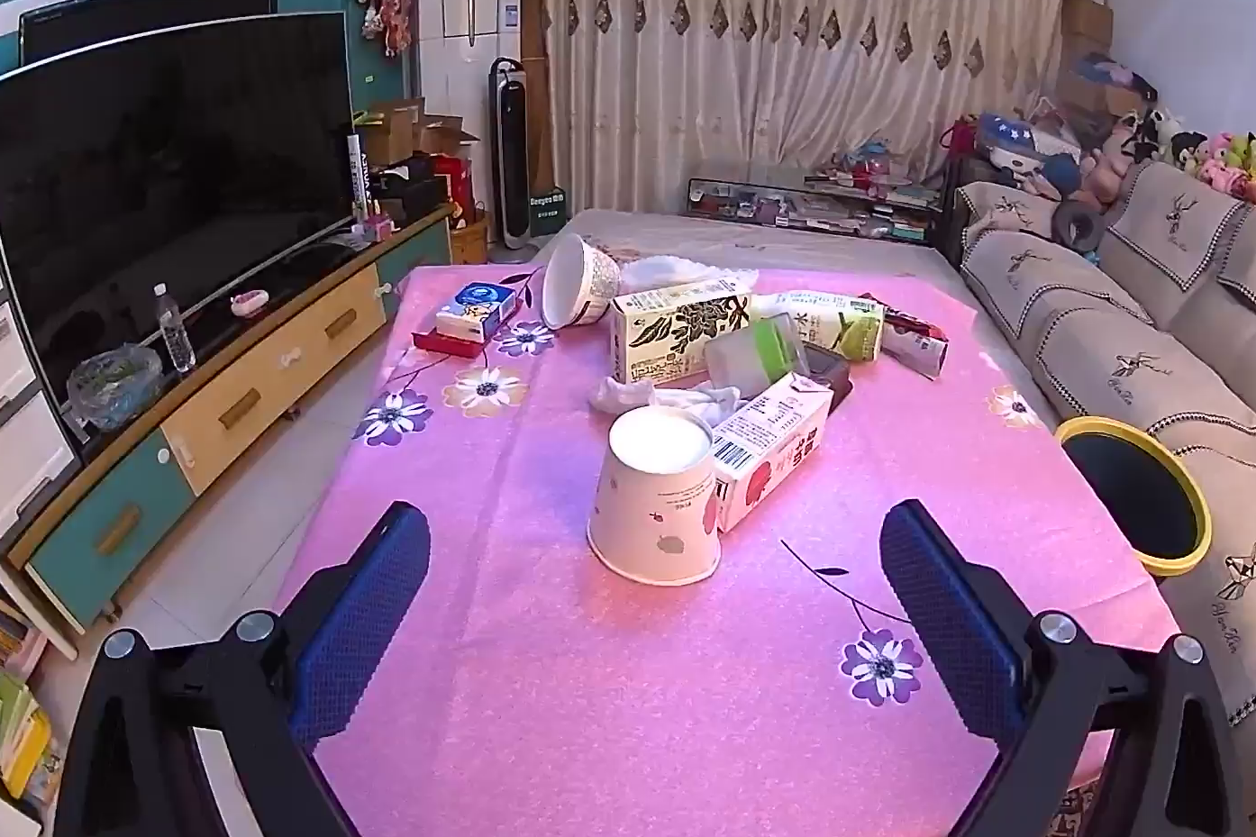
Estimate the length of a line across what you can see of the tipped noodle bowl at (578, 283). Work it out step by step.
True size ~ 8.4 cm
Edges: (560, 329), (595, 248)
Apparent size = sqrt((595 - 560)**2 + (329 - 248)**2) = 88 px
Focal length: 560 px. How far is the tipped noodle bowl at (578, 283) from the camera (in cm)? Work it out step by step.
Distance = focal length * true size / apparent size = 560 * 8.4 / 88 = 53.5 cm
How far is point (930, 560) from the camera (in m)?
0.082
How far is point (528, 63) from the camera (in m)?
2.543
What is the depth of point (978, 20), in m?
2.110
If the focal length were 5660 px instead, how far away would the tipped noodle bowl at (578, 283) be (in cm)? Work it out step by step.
Distance = focal length * true size / apparent size = 5660 * 8.4 / 88 = 540.3 cm
